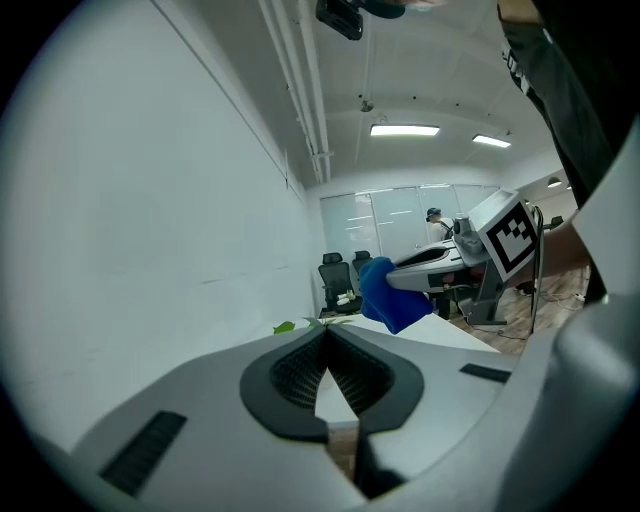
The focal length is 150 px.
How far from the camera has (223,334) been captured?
0.47 metres

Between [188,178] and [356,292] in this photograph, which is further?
[356,292]

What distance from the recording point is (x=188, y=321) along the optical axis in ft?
1.12

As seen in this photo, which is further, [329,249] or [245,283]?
[329,249]

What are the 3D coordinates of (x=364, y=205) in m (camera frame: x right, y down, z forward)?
(0.815, -0.941, 2.758)

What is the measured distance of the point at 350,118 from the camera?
1.89 meters

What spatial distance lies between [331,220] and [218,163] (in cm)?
236.0

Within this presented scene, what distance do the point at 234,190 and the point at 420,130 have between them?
252.8 cm

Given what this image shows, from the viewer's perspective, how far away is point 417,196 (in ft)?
8.61

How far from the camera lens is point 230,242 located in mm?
629

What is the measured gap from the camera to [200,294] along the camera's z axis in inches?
16.38

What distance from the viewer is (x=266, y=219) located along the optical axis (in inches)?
41.58

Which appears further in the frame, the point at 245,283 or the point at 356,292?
the point at 356,292

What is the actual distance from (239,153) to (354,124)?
2.28m

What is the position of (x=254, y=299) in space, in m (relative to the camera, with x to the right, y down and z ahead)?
(-0.361, 0.242, 0.753)

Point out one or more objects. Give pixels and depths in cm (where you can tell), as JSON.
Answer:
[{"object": "plant", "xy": [283, 328]}, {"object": "cloth", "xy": [393, 295], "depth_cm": 18.8}]

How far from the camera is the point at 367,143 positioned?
8.305 feet

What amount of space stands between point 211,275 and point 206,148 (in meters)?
0.54
